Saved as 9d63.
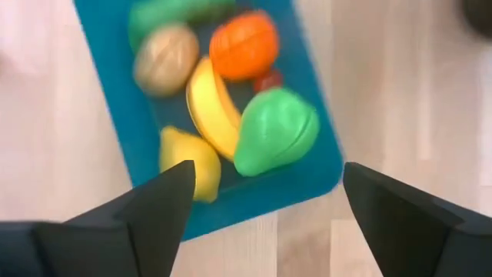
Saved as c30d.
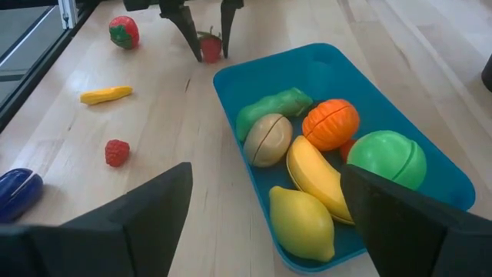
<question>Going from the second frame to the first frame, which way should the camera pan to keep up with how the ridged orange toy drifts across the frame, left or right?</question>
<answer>left</answer>
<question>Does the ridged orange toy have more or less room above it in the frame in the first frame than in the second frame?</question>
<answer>less</answer>
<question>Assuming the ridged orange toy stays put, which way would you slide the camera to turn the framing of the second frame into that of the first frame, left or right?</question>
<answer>right</answer>
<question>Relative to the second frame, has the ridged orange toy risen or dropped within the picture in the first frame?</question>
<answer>risen</answer>
